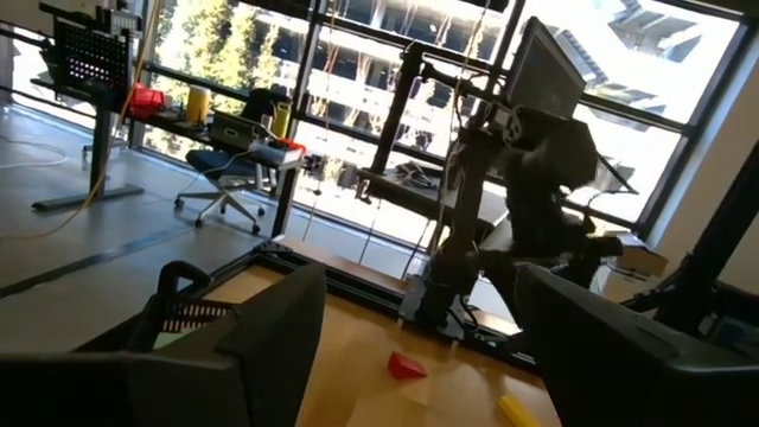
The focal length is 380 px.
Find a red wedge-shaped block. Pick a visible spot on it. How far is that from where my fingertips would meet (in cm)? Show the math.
Where the fingertips would meet: at (418, 284), depth: about 11.0 cm
Red wedge-shaped block: at (404, 364), depth: about 59.2 cm
Forward = object depth - fingertip depth = 59.2 - 11.0 = 48.2 cm
Right of the fingertips: about 2.4 cm
Down from the fingertips: about 20.9 cm
Straight-line distance = sqrt(forward^2 + right^2 + down^2) = sqrt(48.2^2 + 2.4^2 + 20.9^2) = 52.6 cm
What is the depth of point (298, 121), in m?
3.539
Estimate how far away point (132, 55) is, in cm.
206.6
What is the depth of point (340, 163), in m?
3.529
